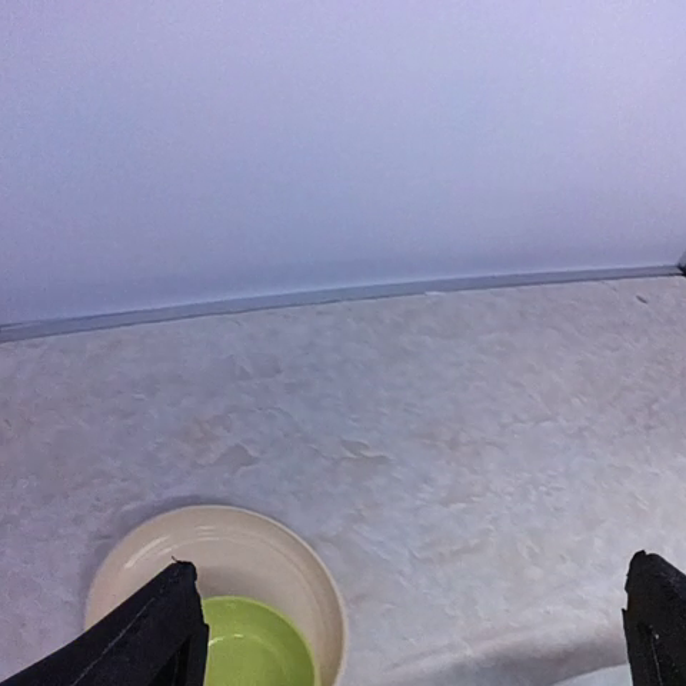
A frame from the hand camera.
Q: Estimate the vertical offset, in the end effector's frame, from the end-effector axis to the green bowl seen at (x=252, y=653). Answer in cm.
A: Down 25 centimetres.
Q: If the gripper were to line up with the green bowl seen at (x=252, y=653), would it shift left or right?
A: Left.
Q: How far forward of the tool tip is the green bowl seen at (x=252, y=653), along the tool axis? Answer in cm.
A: 12 centimetres.
